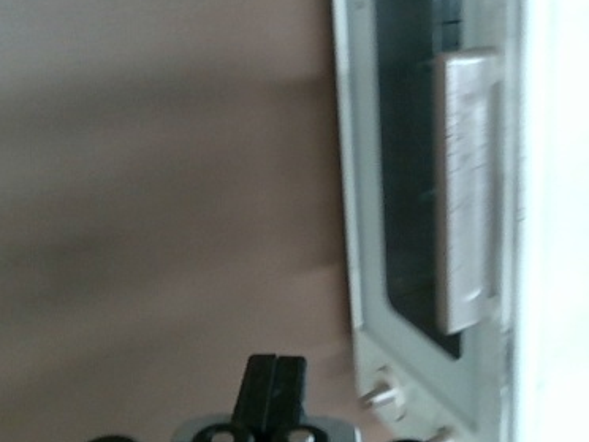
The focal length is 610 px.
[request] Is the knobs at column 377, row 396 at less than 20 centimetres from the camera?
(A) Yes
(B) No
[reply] (B) No
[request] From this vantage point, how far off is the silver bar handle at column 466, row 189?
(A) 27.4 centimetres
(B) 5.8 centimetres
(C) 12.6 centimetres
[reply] (A) 27.4 centimetres
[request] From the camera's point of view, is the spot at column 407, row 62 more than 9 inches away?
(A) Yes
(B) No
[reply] (A) Yes
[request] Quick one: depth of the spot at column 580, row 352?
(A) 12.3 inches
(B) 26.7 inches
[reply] (A) 12.3 inches
